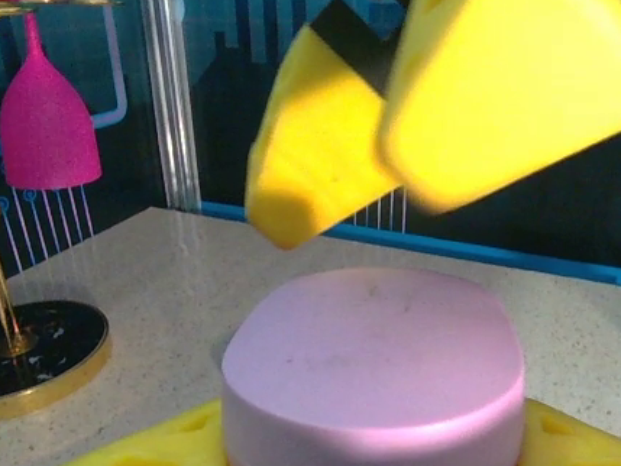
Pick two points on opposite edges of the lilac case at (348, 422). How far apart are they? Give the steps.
Actual size ≈ 3.8 cm
Edge pixels: (222, 422), (524, 422)
Apparent size = 524 - 222 = 302 px
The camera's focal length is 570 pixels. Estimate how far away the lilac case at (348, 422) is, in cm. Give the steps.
Distance from the camera = focal length · actual size / apparent size = 570 · 3.8 / 302 = 7.2 cm
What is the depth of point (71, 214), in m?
0.724
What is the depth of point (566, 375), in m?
0.495
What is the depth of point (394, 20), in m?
0.690
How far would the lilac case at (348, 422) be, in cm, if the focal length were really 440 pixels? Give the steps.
Distance from the camera = focal length · actual size / apparent size = 440 · 3.8 / 302 = 5.5 cm
